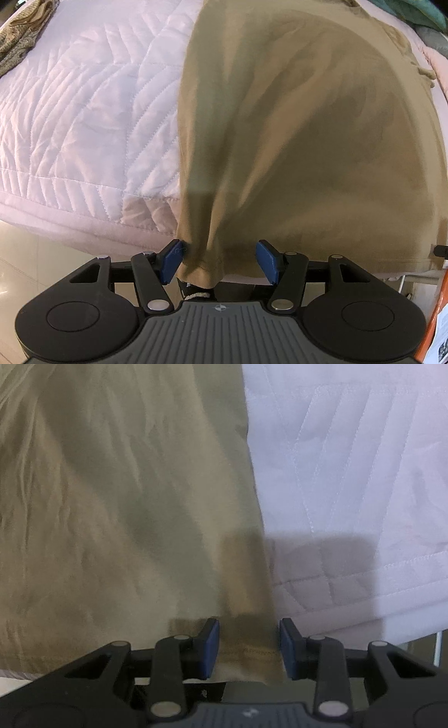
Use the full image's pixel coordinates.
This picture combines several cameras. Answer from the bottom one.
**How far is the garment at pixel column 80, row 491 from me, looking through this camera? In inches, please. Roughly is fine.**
6 inches

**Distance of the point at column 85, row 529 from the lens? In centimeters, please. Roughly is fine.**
14 centimeters

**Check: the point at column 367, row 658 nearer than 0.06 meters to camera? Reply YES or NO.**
NO

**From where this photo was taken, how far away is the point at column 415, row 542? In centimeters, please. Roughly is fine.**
13 centimeters

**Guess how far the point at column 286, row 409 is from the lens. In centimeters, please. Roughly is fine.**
15 centimeters

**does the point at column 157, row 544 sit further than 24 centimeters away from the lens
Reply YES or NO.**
NO

